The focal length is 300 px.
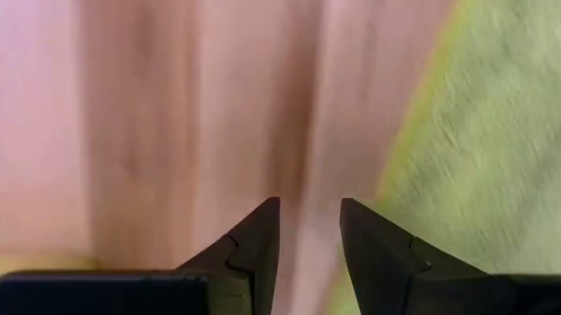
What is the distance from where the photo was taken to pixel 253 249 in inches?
2.61

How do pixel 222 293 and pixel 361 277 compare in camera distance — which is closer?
pixel 222 293

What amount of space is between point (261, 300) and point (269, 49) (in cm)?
7.9

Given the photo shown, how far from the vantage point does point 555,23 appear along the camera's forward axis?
99 mm

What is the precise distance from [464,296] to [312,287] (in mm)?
91

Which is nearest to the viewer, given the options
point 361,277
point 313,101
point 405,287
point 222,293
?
point 222,293

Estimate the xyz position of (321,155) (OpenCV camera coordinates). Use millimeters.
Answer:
(16, -1, 112)

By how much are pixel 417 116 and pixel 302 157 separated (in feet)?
0.15

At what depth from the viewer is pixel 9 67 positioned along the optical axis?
0.11 m

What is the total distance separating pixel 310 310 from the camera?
0.13 meters

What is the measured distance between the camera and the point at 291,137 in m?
0.11

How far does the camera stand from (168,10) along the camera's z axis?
0.331 ft

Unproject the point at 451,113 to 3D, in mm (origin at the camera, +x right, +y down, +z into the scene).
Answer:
(63, -16, 108)

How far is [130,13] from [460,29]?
0.11 metres

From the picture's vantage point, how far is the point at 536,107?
0.349 ft

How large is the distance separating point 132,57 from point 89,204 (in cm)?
6.0

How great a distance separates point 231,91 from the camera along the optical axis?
107 millimetres

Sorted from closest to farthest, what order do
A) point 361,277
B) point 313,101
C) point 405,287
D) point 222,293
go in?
point 222,293
point 405,287
point 361,277
point 313,101

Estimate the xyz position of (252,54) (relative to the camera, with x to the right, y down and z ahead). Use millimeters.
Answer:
(-10, -36, 104)

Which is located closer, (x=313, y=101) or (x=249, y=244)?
(x=249, y=244)

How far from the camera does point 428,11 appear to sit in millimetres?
99

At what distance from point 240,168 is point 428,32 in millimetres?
82

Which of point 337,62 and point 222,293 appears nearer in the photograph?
point 222,293
